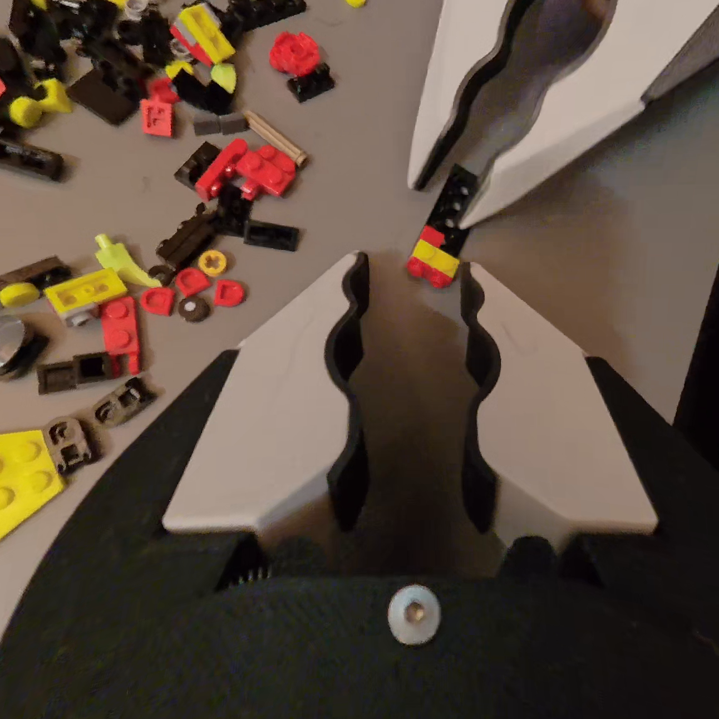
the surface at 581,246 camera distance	0.172 metres
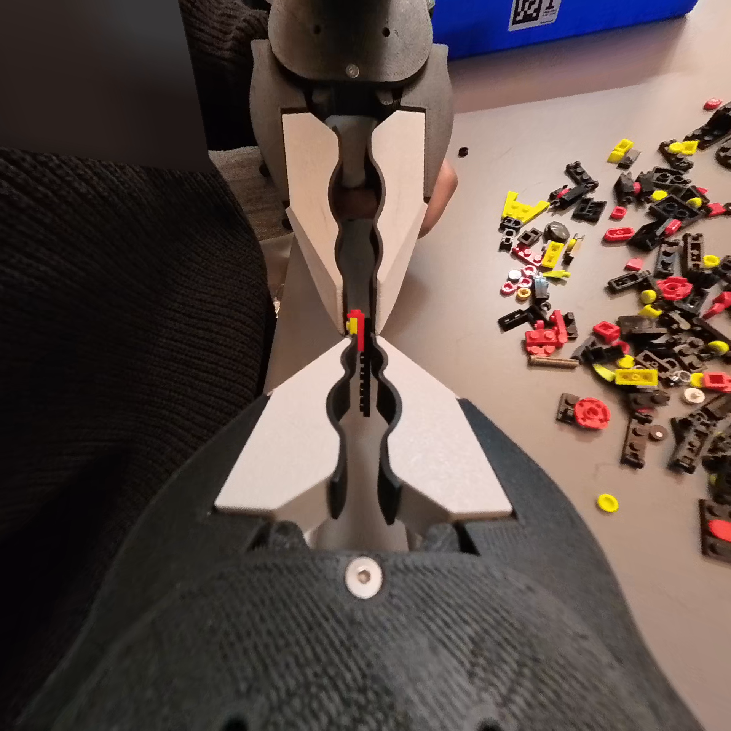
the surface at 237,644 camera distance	0.043 metres
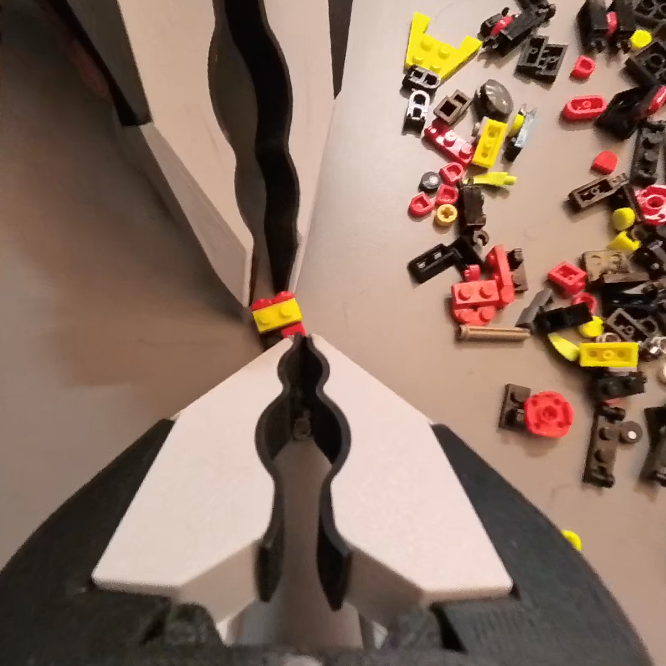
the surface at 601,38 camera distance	0.205 metres
